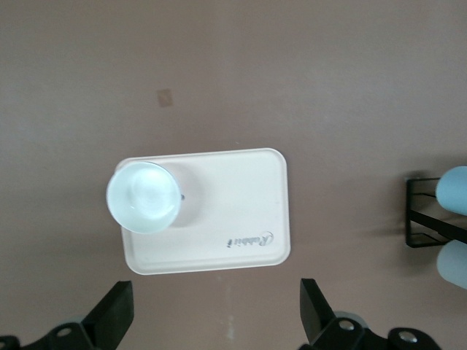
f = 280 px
- What is the distance between the camera and the white bowl seen at (143, 192), in inches?
= 19.7
- What is the lateral distance, with direction, from the gripper tips to the white bowl seen at (143, 192), in inches? Positive means right.
= -6.1
